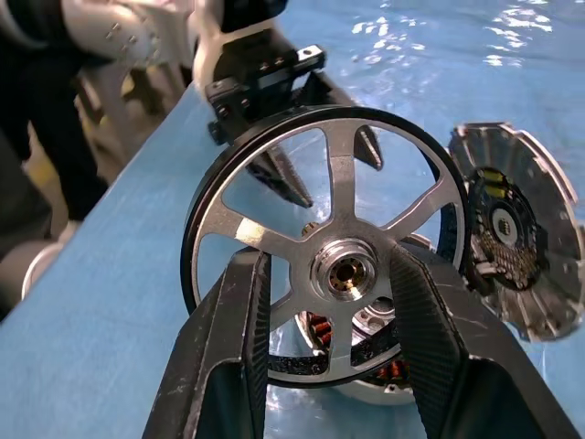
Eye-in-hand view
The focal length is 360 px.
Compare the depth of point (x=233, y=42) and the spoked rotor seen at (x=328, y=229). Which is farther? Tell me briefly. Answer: My answer is point (x=233, y=42).
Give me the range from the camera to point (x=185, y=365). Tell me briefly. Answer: Its depth is about 0.060 m.
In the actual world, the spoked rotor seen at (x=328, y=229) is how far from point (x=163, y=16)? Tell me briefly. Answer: Around 0.212 m.
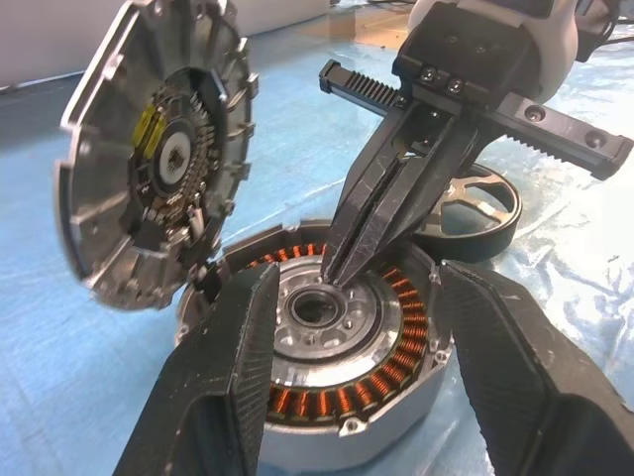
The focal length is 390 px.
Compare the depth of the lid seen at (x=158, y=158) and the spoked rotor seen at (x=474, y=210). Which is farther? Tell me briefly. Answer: My answer is the spoked rotor.
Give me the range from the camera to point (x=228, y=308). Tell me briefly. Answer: Its depth is about 0.083 m.
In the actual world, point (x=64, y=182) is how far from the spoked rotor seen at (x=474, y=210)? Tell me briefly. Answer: Around 0.180 m.
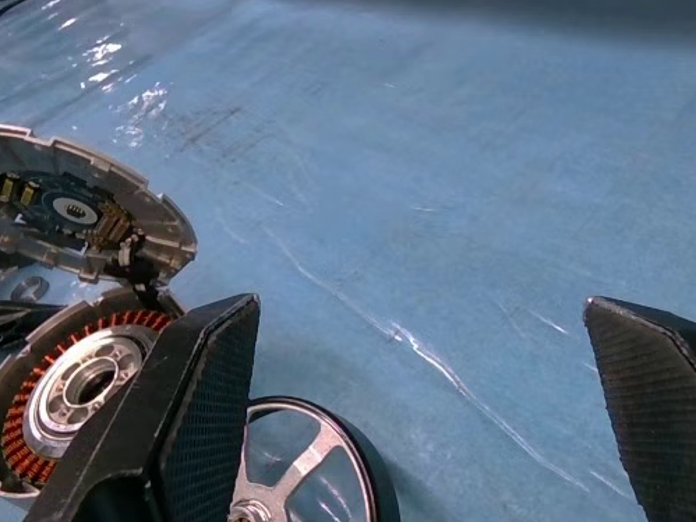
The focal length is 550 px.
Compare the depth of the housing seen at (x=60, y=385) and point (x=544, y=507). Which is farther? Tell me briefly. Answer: My answer is the housing seen at (x=60, y=385).
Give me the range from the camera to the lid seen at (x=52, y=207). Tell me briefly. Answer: Its depth is about 0.203 m.
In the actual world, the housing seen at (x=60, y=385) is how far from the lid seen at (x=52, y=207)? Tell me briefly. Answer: Around 0.072 m.
